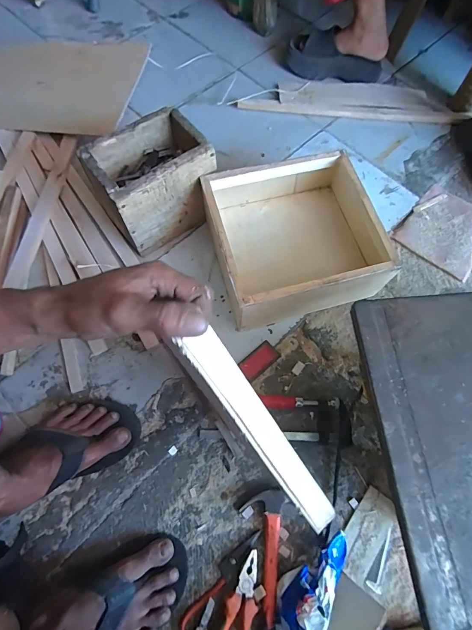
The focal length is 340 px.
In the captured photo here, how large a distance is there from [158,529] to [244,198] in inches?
24.10

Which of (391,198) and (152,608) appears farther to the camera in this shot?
(391,198)

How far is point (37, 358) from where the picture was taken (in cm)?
61.0

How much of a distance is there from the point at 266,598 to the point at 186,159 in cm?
67.8

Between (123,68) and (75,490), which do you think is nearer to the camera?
(75,490)

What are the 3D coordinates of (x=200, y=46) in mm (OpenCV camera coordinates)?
(-95, -717, 926)

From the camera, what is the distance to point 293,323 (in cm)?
64.8

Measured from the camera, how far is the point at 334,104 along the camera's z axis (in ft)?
2.815

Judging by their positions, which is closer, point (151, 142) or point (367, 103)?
point (151, 142)

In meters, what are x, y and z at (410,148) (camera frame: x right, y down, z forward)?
(0.422, -0.401, 0.816)

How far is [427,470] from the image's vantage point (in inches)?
13.34

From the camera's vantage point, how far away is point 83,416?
55.4 cm

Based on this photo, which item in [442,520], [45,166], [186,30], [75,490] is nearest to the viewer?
[442,520]

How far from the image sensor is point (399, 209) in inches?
29.55

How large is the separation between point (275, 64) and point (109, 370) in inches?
35.00

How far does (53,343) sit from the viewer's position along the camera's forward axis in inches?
24.44

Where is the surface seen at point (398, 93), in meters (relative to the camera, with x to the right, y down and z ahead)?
(0.419, -0.567, 0.873)

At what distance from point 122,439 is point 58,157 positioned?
598 millimetres

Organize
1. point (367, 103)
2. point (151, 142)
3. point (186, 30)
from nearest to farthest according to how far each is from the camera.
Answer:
point (151, 142), point (367, 103), point (186, 30)

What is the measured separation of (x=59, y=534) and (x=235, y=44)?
119.0 cm

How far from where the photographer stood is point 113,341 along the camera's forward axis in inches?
24.28

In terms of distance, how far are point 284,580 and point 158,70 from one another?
3.600 feet

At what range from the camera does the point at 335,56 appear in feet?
2.795
